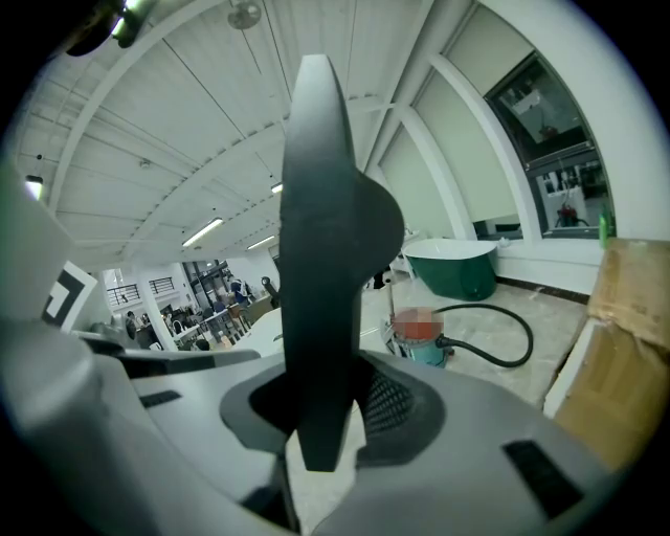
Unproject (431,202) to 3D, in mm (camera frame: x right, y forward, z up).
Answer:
(1573, 2252, 1117)

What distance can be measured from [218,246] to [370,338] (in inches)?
206.73

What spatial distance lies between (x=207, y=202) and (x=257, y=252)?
11.473ft

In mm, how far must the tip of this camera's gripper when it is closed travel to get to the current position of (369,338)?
1754

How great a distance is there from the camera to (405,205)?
10.020 ft

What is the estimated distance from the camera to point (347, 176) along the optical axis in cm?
6.3

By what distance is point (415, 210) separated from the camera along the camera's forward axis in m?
2.82

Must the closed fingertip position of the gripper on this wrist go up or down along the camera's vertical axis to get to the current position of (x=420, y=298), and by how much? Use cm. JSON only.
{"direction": "down", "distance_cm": 33.7}

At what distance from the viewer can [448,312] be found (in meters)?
1.42

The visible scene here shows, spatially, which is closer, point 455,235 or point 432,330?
point 432,330

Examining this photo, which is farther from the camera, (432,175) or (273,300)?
(273,300)

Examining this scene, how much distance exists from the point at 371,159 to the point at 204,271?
6.95 meters

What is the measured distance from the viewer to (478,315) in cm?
113.4

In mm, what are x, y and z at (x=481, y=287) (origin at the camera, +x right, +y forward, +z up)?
(1478, 1275, -173)

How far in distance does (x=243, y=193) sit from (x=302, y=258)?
3600mm

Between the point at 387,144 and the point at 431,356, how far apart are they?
11.377 ft

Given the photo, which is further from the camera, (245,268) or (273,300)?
(245,268)

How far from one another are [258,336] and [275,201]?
3.46 metres

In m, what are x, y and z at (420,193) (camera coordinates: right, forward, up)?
(1.477, 2.424, 1.359)

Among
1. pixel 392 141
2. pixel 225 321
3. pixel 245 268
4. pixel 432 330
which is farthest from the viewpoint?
pixel 245 268

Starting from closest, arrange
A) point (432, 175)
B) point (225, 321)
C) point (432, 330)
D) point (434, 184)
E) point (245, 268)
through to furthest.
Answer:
point (432, 330), point (432, 175), point (434, 184), point (225, 321), point (245, 268)

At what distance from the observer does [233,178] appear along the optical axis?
2.19m

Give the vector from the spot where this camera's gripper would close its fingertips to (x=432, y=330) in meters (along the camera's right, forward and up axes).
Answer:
(0.593, 0.731, -0.310)

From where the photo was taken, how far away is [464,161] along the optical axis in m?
1.33

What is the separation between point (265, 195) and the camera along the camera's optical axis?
323.2cm

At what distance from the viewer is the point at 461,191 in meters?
1.61

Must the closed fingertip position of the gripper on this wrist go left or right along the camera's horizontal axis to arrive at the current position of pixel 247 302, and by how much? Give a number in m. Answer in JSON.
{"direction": "left", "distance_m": 2.383}
